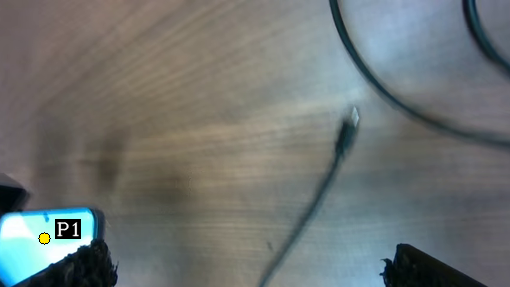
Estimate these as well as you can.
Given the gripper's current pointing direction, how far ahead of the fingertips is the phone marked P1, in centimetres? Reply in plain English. Approx. 5.9 cm.
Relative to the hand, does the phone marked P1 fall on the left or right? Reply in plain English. It's left for the phone marked P1.
